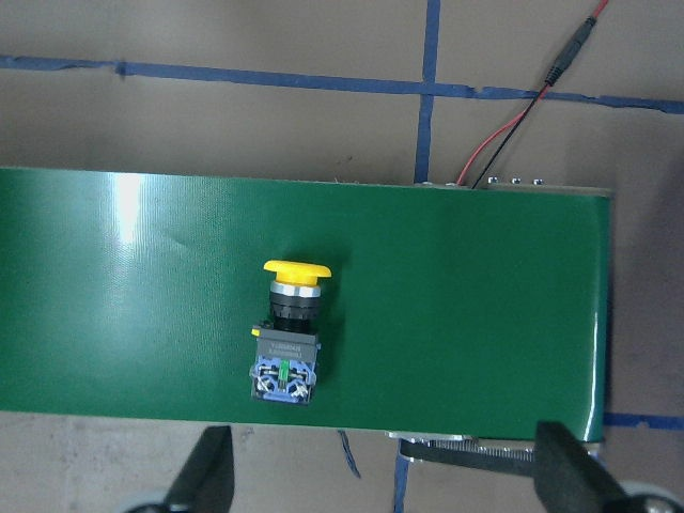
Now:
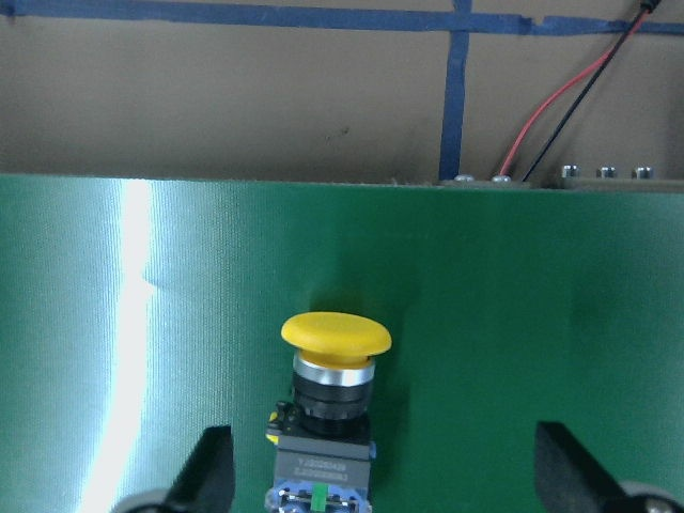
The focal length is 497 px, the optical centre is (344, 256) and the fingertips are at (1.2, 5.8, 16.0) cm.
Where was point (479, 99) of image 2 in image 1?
[440, 139]
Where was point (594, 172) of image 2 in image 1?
[508, 181]
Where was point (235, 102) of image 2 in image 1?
[271, 136]
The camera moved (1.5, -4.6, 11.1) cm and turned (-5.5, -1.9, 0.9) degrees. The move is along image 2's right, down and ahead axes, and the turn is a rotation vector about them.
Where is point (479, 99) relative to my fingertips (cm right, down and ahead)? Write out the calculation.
Same point in image 1: (440, 139)
Lens distortion: small
Without the rotation = (440, 139) rotated by (5.5, 1.9, -0.9) degrees = (458, 85)
Parallax in x = 458 − 479 = -21 px
Pixels from centre = 458 − 344 = 114 px
Depth = (focal length × move right − pixels from centre × move ahead) ÷ parallax = (497 × 1.5 − 114 × 11.1) ÷ (-21) = (745.5 − 1265.4) ÷ (-21) = -519.9 ÷ (-21) = 24.8 cm
Right of the camera = (x − centre x) × depth ÷ focal length = (479 − 344) × 24.8 ÷ 497 = 6.7 cm
Down from the camera = (y − centre y) × depth ÷ focal length = (99 − 256) × 24.8 ÷ 497 = -7.8 cm
Offset = (right, down, depth) − fingertips = (6.7, -7.8, 24.8) − (1.2, 5.8, 16.0) = (5.5, -13.6, 8.8) cm
Between the fingers? no
